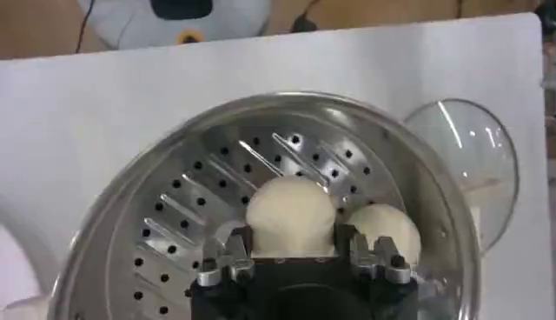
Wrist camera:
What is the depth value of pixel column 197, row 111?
approx. 37.6 cm

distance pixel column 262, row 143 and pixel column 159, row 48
approx. 22.3 cm

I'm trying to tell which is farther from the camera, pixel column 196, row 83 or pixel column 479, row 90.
pixel column 479, row 90

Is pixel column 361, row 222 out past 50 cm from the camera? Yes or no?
no

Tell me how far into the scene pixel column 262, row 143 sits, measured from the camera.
approx. 24.4 cm

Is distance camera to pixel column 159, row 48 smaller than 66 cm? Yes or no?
yes

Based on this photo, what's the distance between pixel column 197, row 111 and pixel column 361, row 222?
approx. 25.1 cm

